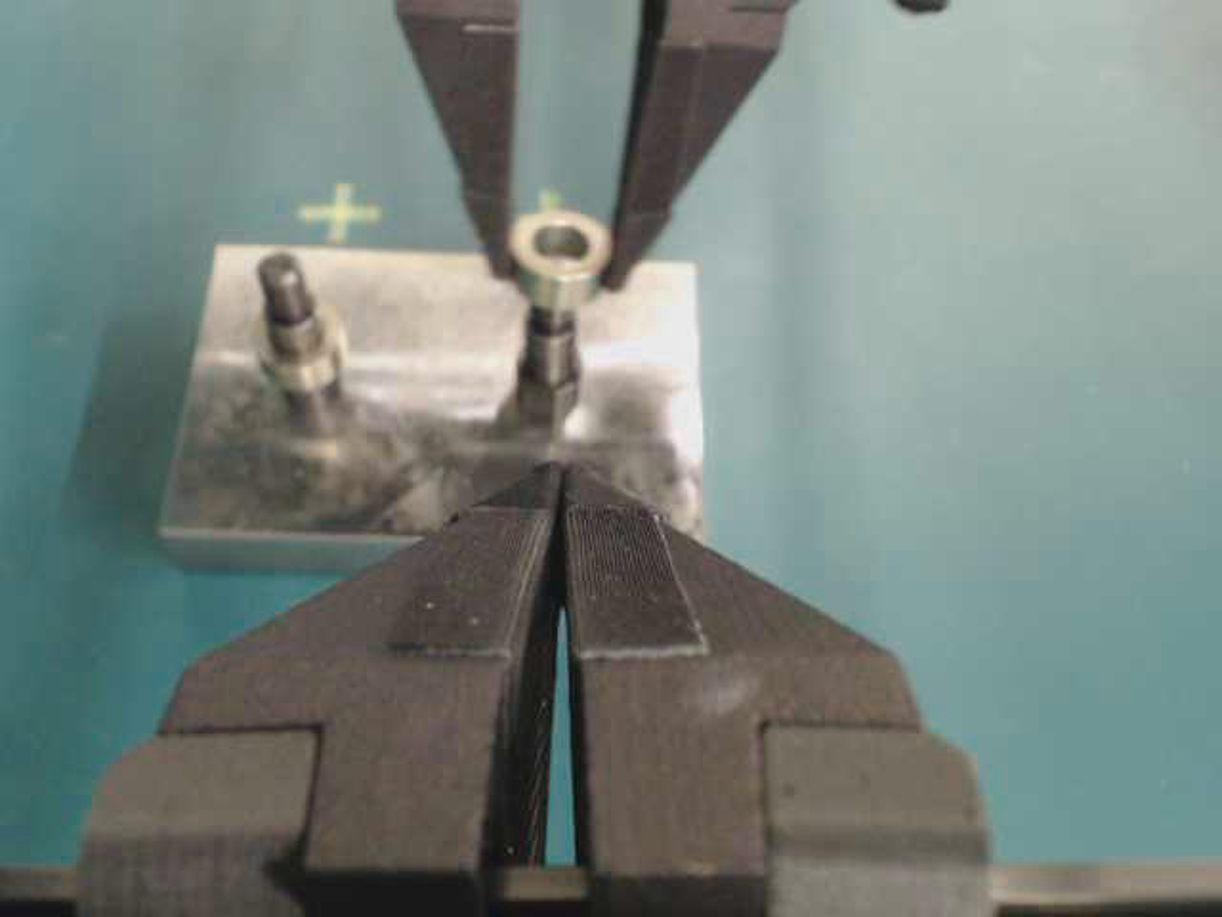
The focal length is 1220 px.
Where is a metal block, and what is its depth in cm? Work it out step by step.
Pixel: (277, 486)
Opposite edges: (185, 405), (701, 420)
Apparent size = sqrt((701 - 185)^2 + (420 - 405)^2) = 516 px
Actual size ≈ 14.5 cm
Depth = focal length * actual size / apparent size = 1220 * 14.5 / 516 = 34.3 cm
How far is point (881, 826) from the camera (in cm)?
7.2
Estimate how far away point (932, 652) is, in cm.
33.7
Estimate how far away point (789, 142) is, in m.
0.425
